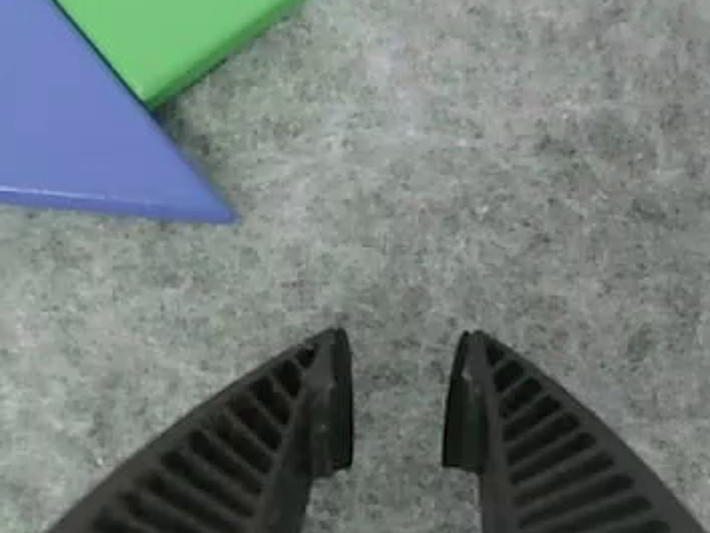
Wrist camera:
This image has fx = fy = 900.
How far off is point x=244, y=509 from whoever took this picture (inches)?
It's about 4.0 inches away.
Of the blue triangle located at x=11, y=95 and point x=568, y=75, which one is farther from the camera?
Point x=568, y=75, it's more distant.
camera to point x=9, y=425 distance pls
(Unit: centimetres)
Roughly 13.8 centimetres from the viewpoint.
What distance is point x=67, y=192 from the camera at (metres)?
That's 0.130 metres.
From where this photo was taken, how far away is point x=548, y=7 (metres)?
It's about 0.156 metres away.
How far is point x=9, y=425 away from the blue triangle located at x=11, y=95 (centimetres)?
Roughly 4.8 centimetres in a straight line.
